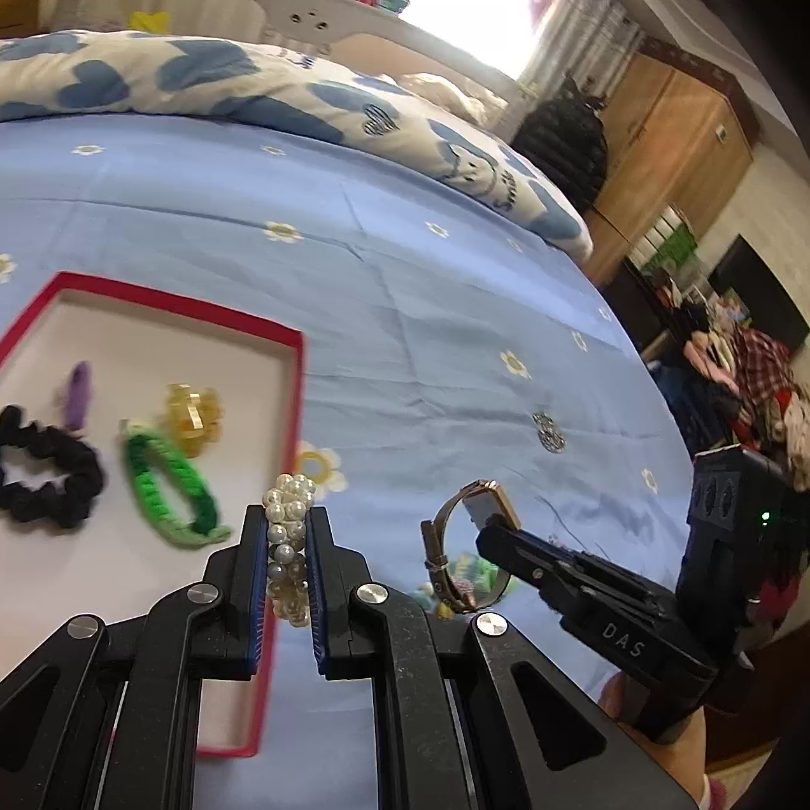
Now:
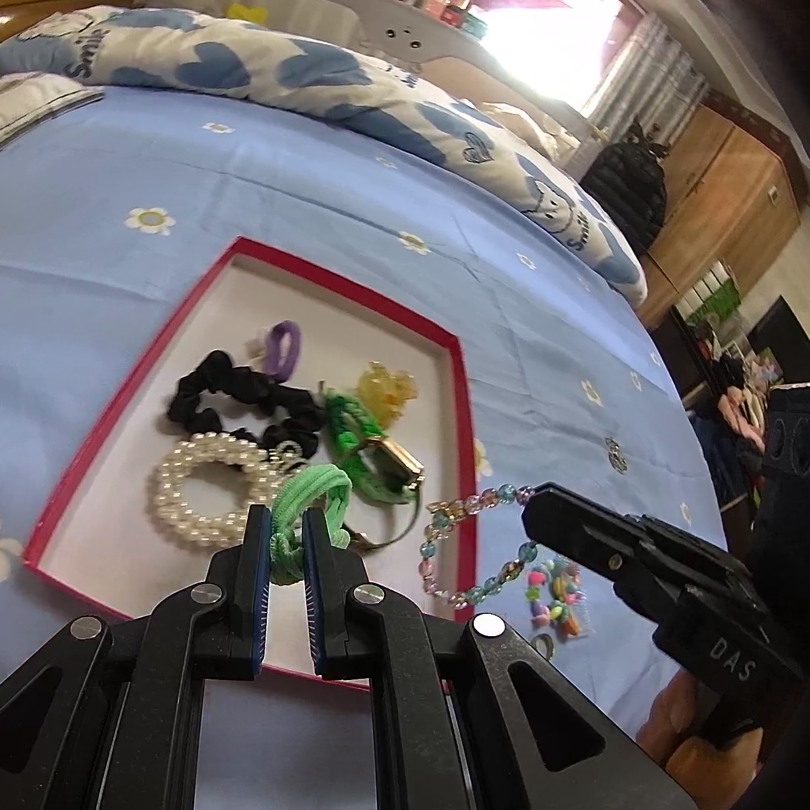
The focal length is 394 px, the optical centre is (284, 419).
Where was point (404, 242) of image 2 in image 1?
[269, 234]
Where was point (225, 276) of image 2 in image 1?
[50, 315]
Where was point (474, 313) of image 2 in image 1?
[349, 298]
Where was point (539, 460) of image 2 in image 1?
[426, 458]
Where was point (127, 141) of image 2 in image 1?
out of view
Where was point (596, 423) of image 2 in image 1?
[519, 399]
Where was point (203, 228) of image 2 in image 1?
[40, 267]
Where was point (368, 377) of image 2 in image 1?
[170, 402]
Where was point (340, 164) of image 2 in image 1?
[214, 162]
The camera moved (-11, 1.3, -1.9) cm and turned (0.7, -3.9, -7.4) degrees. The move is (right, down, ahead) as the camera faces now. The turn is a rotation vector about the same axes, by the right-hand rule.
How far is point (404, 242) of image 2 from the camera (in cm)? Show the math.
Match in image 1: (269, 234)
Lens distortion: too large to triangulate
Depth ≈ 43.7 cm
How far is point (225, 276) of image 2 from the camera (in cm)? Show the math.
Match in image 1: (50, 315)
Lens distortion: too large to triangulate
Depth ≈ 30.2 cm
